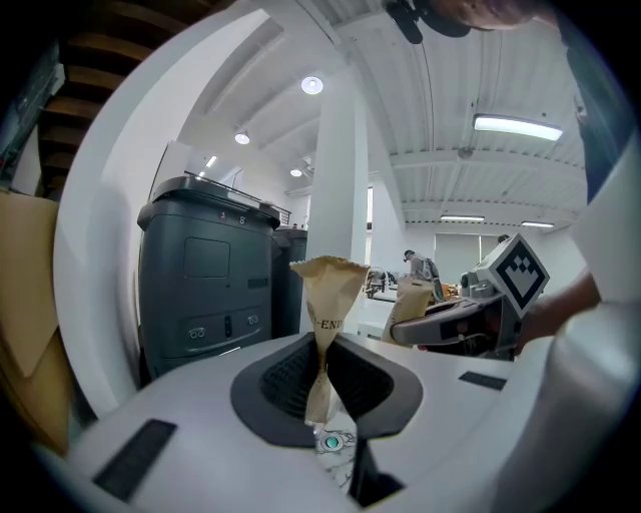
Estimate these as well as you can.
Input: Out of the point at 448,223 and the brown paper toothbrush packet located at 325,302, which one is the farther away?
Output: the point at 448,223
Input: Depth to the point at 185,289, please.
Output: 0.37 m
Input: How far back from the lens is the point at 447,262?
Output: 4.43 m
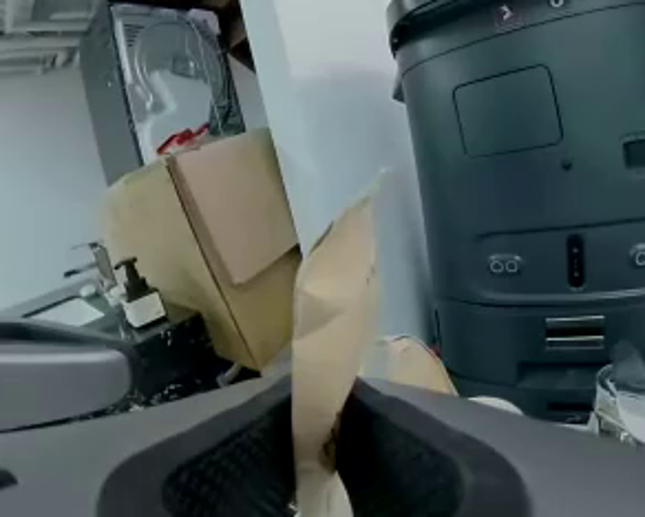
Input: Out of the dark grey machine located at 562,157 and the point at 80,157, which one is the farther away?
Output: the point at 80,157
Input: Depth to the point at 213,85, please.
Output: 1.36 m
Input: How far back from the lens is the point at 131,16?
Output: 1.03 m
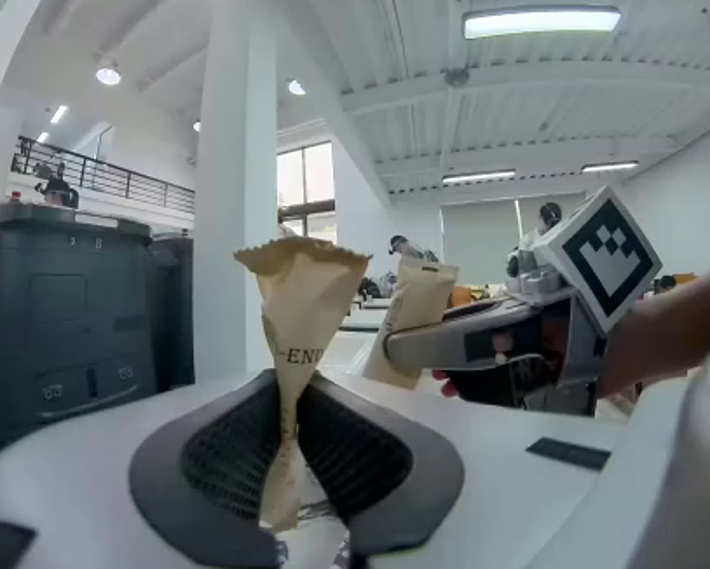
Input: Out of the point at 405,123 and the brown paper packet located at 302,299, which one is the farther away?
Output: the point at 405,123
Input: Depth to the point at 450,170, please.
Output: 3.99 m
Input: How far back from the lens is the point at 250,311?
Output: 0.76 m
